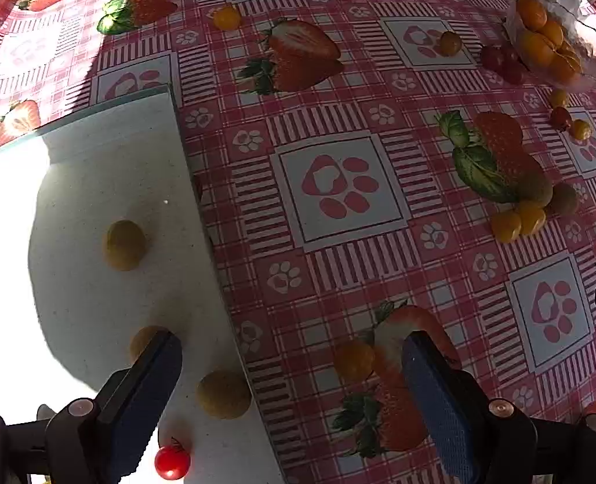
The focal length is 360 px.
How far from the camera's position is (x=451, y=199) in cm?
21.9

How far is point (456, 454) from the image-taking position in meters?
0.068

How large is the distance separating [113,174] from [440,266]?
0.705 ft

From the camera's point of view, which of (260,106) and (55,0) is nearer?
(260,106)

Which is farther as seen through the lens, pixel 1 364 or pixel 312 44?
pixel 312 44

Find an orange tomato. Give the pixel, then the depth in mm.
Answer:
(353, 359), 173 mm

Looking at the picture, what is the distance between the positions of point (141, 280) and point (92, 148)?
10.5 cm

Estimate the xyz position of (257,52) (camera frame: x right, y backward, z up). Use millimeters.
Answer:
(-31, -251, 148)

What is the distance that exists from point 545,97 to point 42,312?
437mm

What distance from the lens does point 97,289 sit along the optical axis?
18.6 centimetres

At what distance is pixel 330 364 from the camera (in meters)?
0.186

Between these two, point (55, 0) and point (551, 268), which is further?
point (55, 0)

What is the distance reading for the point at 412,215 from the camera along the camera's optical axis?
0.702ft

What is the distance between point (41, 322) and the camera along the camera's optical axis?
0.177 meters

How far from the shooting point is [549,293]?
20.2 centimetres

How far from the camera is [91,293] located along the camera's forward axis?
0.185 metres

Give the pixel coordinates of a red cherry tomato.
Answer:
(172, 461)

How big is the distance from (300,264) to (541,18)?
0.327 meters

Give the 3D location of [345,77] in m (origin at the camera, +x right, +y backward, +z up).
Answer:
(0.035, -0.245, 0.122)
